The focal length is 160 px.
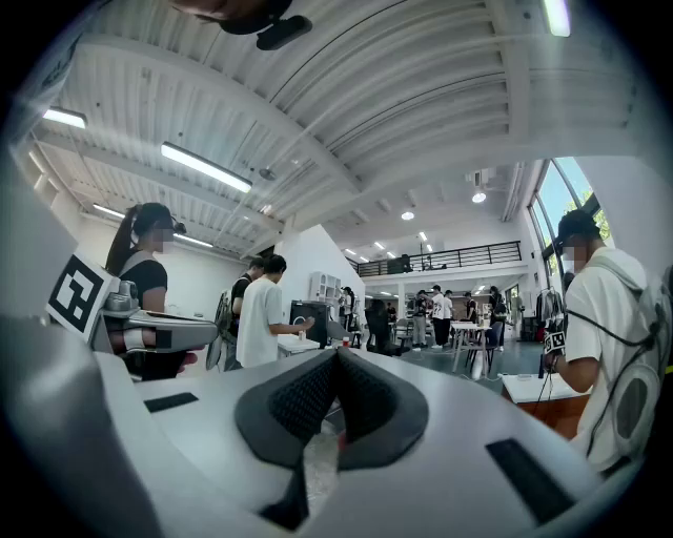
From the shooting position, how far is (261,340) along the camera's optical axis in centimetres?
107.2

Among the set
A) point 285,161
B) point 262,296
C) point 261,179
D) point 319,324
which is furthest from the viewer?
point 319,324

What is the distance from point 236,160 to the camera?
5.228ft

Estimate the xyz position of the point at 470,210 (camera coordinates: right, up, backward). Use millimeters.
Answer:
(5700, 2456, -5347)

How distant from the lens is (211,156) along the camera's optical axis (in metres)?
1.465

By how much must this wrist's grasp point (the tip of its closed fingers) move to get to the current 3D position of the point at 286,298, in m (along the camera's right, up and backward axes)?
(-0.880, -0.493, -2.624)

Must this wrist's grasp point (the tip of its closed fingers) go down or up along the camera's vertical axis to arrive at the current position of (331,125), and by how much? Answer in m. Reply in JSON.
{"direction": "up", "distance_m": 1.437}

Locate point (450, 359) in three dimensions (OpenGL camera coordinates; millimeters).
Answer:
(2340, -1879, -2575)

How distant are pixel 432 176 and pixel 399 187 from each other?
39.5 centimetres

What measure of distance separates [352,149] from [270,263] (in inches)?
57.30

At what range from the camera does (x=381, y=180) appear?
67.07 inches

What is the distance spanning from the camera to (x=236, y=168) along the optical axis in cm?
173.1

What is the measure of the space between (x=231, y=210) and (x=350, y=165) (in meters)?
2.132

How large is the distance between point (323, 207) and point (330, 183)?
405mm

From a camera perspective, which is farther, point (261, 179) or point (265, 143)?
point (261, 179)

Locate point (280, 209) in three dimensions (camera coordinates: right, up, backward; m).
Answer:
(-1.024, 1.075, -2.713)

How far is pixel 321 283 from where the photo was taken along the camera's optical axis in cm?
414.7

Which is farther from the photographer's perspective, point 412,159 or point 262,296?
point 412,159

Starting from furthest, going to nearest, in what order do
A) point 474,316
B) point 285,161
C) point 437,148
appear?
1. point 474,316
2. point 285,161
3. point 437,148

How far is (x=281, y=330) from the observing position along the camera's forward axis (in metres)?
1.130

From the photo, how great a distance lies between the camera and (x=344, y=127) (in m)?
1.234

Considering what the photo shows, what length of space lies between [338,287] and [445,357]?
3.333 metres

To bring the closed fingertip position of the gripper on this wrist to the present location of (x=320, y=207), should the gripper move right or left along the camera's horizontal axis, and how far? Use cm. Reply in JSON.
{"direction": "left", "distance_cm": 24.5}

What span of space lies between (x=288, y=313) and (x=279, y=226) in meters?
1.747

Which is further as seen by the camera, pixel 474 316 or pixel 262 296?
pixel 474 316

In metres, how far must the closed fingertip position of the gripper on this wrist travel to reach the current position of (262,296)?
1.153

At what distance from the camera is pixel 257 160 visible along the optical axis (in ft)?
5.333
